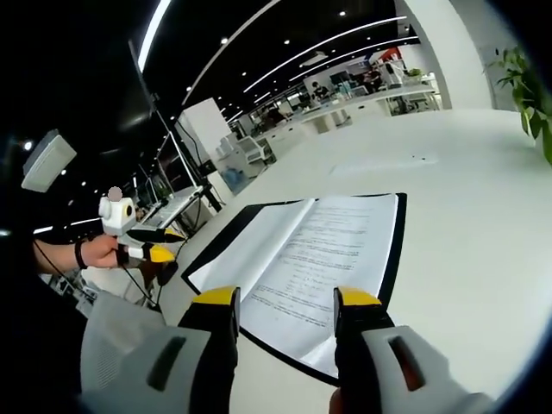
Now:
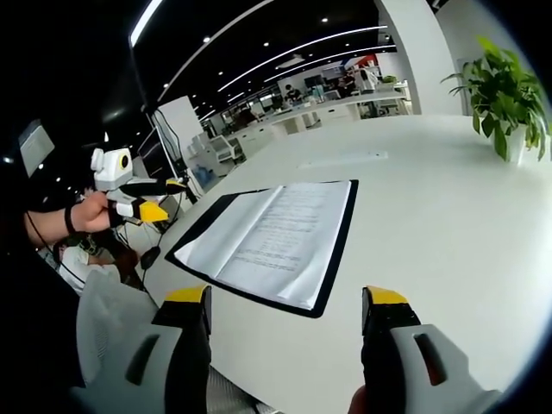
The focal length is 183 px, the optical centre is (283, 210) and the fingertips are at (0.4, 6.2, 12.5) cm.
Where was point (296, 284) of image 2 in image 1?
[327, 345]
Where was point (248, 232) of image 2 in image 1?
[273, 258]
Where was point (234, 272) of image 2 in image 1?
[252, 315]
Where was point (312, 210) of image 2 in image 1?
[352, 236]
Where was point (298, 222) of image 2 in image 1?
[334, 253]
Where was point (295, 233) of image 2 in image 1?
[329, 270]
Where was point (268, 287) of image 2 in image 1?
[292, 345]
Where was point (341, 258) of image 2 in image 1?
[391, 298]
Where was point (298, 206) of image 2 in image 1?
[334, 230]
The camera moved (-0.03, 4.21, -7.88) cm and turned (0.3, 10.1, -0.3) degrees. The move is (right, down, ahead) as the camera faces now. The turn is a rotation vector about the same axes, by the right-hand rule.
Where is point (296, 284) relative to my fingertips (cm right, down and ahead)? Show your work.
Same point in image 1: (327, 345)
Lens distortion: too large to triangulate
Depth ≈ 22.6 cm
Right of the camera ≈ 1.7 cm
Down from the camera ≈ 9.7 cm
From the fingertips = (right, down, depth) - fingertips = (1.7, 9.7, 22.6) - (0.4, 6.2, 12.5) = (1.3, 3.5, 10.1) cm
Is that point where the fingertips would close? no
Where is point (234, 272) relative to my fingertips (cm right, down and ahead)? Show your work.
Same point in image 1: (252, 315)
Lens distortion: too large to triangulate
Depth ≈ 29.1 cm
Right of the camera ≈ -8.4 cm
Down from the camera ≈ 10.5 cm
From the fingertips = (right, down, depth) - fingertips = (-8.4, 10.5, 29.1) - (0.4, 6.2, 12.5) = (-8.8, 4.3, 16.6) cm
Is that point where the fingertips would close? no
